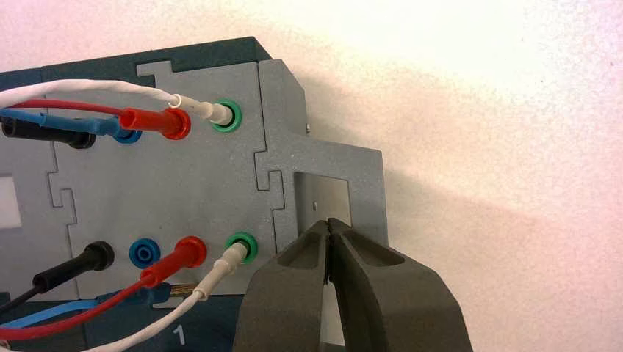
extra depth of the spot at pixel <600, 229> over the spot at pixel <276, 221>: 2.5 cm
the spot at pixel <365, 26> depth estimate: 14.8 cm
the spot at pixel <570, 27> camera distance: 13.9 cm
distance camera to the spot at pixel <332, 170>: 11.2 cm
the spot at pixel <122, 262> range from camera: 13.2 cm
